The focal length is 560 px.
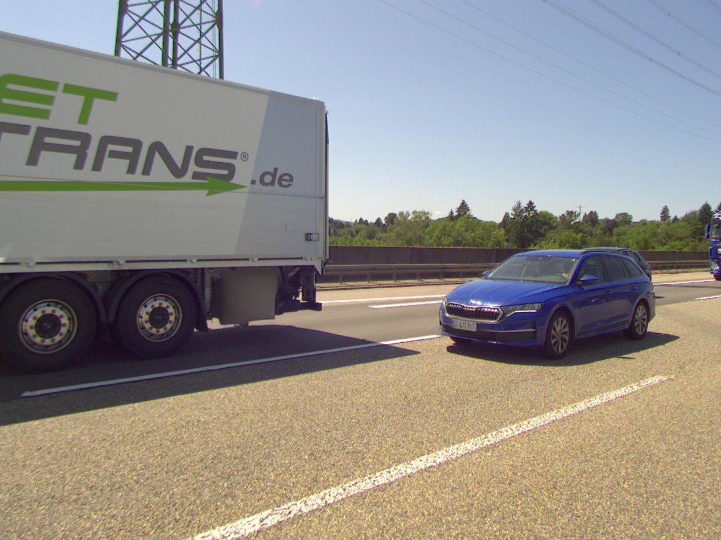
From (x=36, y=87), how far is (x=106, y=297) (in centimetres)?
252

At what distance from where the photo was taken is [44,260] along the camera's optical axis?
624 centimetres

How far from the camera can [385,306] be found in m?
13.8

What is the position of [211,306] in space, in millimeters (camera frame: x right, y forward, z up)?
(-2161, 8195, -502)

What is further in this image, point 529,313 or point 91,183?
point 529,313

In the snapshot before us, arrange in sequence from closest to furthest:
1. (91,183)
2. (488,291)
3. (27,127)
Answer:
(27,127)
(91,183)
(488,291)

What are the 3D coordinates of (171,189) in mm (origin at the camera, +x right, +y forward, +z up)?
(-2445, 7227, 1012)

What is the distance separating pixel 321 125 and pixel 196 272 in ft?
10.2

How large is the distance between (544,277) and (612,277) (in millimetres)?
1280

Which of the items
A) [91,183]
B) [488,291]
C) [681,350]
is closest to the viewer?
[91,183]

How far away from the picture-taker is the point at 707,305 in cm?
1502

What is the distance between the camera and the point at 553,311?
297 inches

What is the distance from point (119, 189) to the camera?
6767 millimetres

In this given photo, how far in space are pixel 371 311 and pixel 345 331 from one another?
3.03 m

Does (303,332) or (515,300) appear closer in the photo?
(515,300)

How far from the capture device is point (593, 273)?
820 centimetres

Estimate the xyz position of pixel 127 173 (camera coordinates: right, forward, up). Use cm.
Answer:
(-288, 688, 115)

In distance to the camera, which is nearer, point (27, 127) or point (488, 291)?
point (27, 127)

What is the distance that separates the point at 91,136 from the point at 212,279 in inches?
99.3

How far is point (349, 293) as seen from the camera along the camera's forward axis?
17.4 m

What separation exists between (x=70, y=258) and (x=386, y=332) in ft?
16.7

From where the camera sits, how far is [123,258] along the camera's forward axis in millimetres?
6826

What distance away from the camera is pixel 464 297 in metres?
8.06
